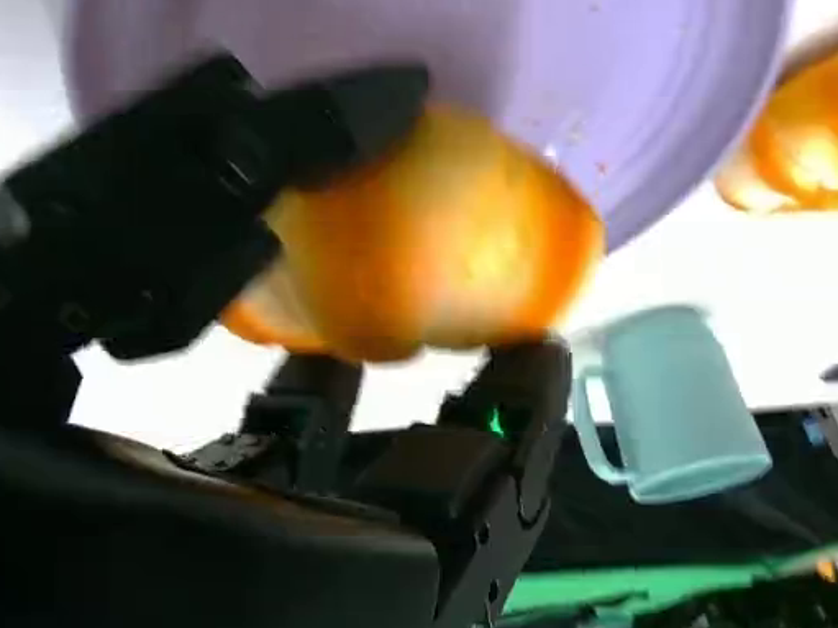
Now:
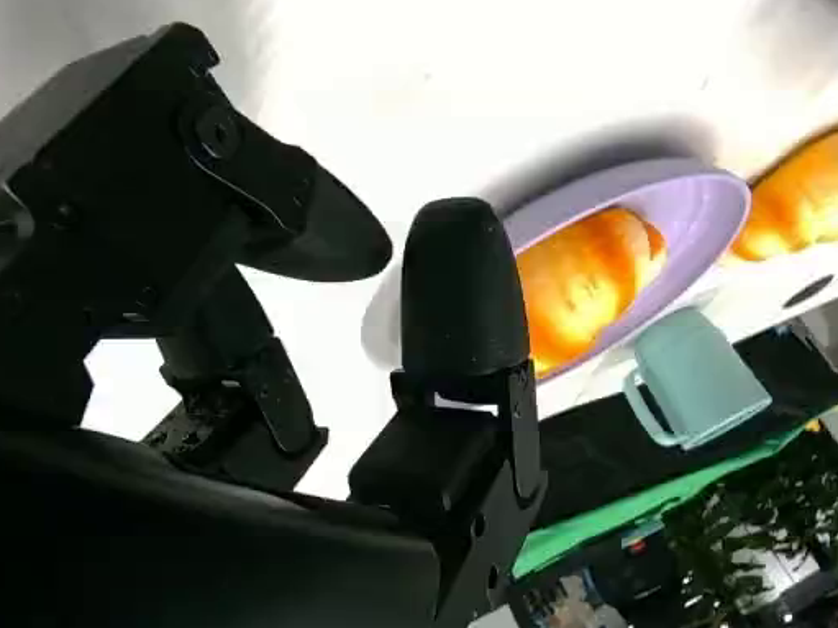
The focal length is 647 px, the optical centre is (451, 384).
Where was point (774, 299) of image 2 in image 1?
[813, 357]
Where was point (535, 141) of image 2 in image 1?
out of view
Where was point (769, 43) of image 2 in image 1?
out of view
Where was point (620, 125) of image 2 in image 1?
out of view
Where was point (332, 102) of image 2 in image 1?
out of view
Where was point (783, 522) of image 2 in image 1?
out of view
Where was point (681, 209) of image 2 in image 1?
[675, 23]
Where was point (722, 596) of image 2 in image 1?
out of view
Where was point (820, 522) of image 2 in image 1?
out of view
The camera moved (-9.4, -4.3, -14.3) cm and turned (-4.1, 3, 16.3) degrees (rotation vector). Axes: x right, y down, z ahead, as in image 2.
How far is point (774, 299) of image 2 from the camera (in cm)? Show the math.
Match in image 1: (813, 357)
Lens distortion: small
Corrected for the turn = (813, 357) rotated by (4.1, -3, -16.3) degrees = (746, 218)
Shift in y = 218 - 299 = -81 px
Pixels from centre = 218 - 384 = -166 px
Depth = (focal length * move down - pixels from centre * move ahead) / shift = (647 * (-4.3) - (-166) * (-14.3)) / (-81) = (-2782.1 - 2373.8) / (-81) = -5155.9 / (-81) = 63.7 cm
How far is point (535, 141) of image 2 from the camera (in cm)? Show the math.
Match in image 1: out of view, so can't triangulate
Estimated depth ~ 23.5 cm
